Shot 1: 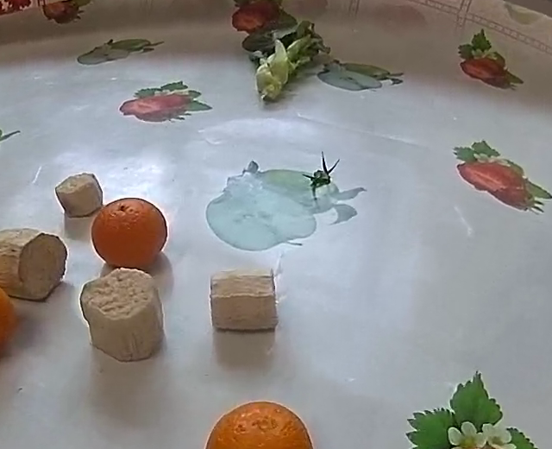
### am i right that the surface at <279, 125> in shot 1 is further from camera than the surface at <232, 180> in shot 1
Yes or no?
yes

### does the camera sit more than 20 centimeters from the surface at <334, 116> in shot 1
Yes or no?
yes

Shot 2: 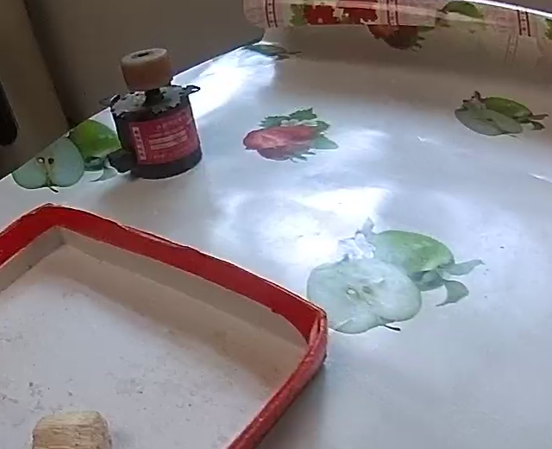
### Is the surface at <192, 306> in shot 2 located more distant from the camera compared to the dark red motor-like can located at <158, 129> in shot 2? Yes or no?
no

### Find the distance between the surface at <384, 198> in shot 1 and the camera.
Estimated at 32.2 centimeters.

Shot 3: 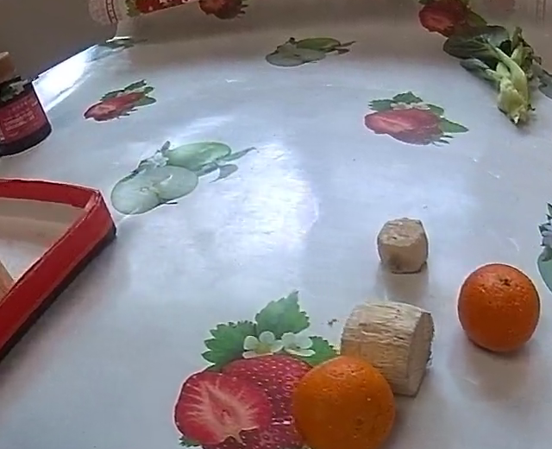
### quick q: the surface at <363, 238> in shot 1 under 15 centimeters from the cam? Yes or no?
no

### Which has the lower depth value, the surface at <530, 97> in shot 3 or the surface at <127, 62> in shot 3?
Going with the surface at <530, 97> in shot 3.

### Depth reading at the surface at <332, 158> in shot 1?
It's about 35.7 centimeters away.

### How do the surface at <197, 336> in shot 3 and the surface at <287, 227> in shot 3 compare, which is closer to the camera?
The surface at <197, 336> in shot 3 is closer to the camera.

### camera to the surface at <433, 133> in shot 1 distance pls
The depth is 41.1 centimeters.

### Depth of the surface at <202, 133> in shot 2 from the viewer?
Somewhere near 44.3 centimeters.

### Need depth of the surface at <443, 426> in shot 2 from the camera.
Looks like 20.3 centimeters.

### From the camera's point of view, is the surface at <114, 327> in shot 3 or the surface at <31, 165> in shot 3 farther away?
It's the surface at <31, 165> in shot 3.

